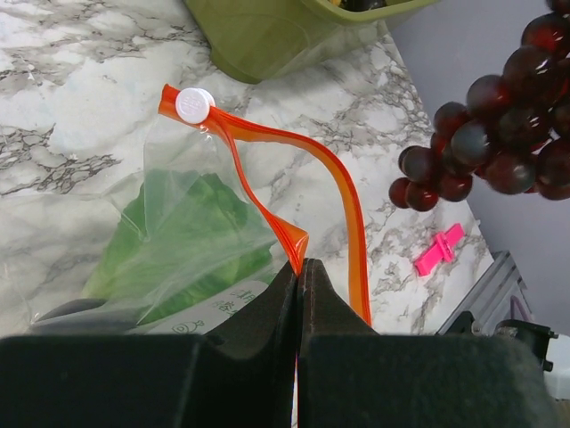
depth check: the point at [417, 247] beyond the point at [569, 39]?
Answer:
yes
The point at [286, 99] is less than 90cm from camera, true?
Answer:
yes
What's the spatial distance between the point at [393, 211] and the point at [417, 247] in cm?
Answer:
7.1
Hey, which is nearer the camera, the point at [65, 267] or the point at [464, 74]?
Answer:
point at [65, 267]
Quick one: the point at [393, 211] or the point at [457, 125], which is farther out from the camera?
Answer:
point at [393, 211]
